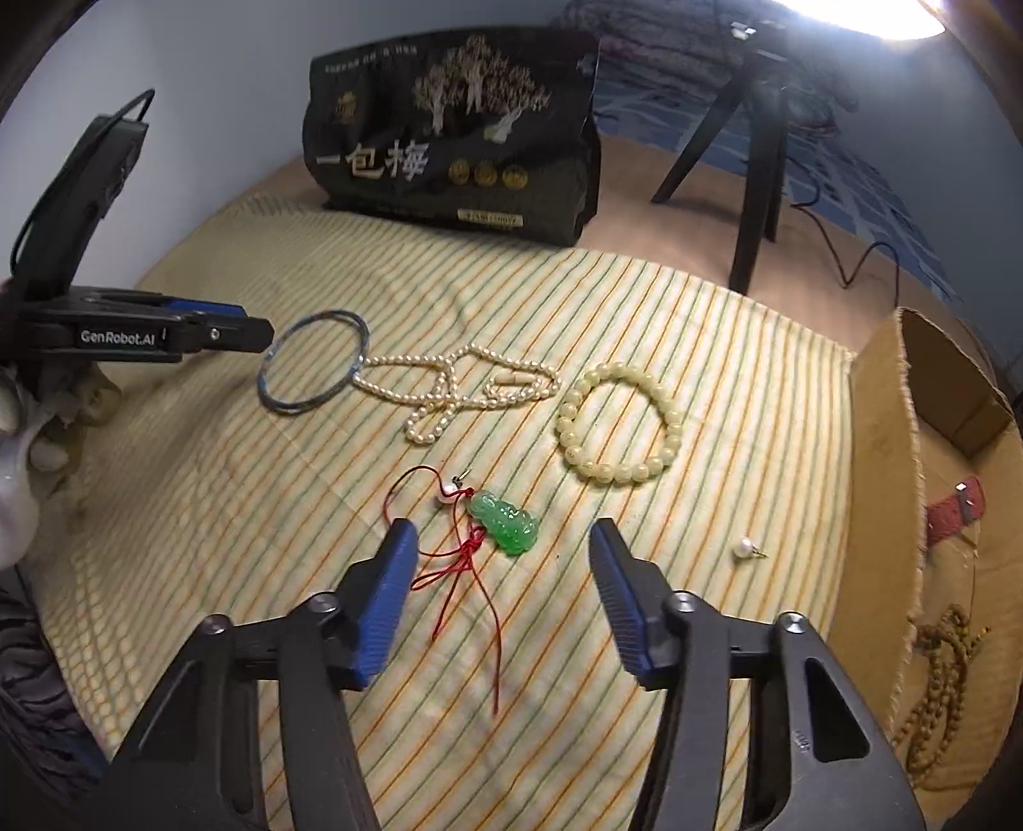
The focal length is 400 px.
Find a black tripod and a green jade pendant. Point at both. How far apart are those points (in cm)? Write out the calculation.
Black tripod: pixel (768, 148), depth: about 16.0 cm
Green jade pendant: pixel (513, 529), depth: about 14.7 cm
Difference across the image: about 27.2 cm
Depth difference = 16.0 - 14.7 = 1.3 cm
Straight-line distance = sqrt(difference across the image^2 + depth difference^2) = sqrt(27.2^2 + 1.3^2) = 27.2 cm
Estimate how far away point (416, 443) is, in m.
0.171
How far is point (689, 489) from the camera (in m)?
0.153
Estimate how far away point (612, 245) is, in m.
0.245
